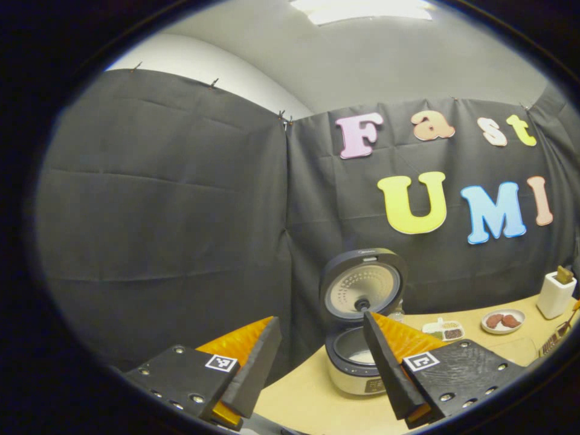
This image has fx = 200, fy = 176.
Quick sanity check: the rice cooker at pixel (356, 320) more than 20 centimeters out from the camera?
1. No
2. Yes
2

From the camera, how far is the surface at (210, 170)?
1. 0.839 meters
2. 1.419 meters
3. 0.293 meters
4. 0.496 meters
1

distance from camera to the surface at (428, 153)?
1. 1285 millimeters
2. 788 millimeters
2

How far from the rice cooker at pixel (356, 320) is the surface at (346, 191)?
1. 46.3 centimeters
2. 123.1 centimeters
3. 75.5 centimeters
3

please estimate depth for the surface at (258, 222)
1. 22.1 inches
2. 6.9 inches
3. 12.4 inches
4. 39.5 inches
4

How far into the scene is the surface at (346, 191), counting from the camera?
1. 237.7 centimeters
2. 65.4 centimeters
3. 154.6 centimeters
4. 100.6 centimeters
4

